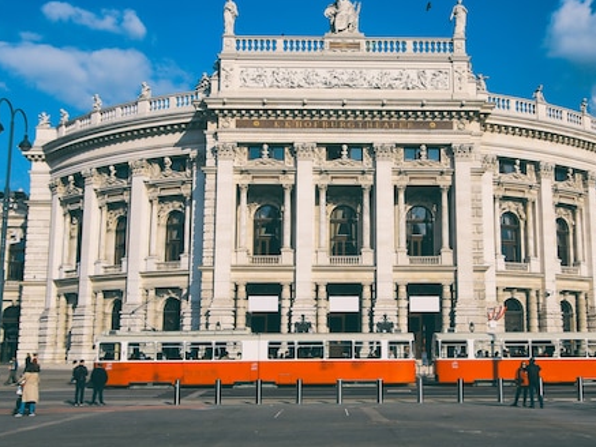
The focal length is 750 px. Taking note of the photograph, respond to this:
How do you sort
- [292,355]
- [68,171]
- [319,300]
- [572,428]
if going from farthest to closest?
[68,171]
[319,300]
[292,355]
[572,428]

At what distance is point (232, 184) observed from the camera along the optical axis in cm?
5001

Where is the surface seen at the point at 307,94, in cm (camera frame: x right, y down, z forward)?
(65, -862, 5035)

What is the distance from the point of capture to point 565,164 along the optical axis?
55268 millimetres

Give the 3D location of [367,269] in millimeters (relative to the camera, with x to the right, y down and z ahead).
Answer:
(4572, 3000, 49050)

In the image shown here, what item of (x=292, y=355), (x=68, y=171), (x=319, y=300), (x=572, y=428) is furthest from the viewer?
(x=68, y=171)

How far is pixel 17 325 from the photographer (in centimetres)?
6781

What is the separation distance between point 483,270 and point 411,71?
14.3 metres

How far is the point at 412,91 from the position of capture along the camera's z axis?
5044 centimetres

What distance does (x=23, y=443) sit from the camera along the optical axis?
16584 mm

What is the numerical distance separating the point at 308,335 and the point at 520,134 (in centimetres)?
2558

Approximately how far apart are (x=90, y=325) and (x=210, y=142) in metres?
16.4

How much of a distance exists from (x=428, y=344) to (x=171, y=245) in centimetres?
1961

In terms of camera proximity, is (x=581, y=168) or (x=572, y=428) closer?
(x=572, y=428)

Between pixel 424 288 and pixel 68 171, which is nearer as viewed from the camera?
pixel 424 288

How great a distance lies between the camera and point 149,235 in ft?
179

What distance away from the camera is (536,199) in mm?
54379

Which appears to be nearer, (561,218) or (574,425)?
(574,425)

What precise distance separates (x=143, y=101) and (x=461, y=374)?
3091 cm

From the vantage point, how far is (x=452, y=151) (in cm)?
5009

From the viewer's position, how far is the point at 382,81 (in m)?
50.6

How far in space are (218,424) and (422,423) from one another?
549 centimetres

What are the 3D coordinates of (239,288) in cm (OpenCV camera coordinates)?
(-384, 426, 4956)
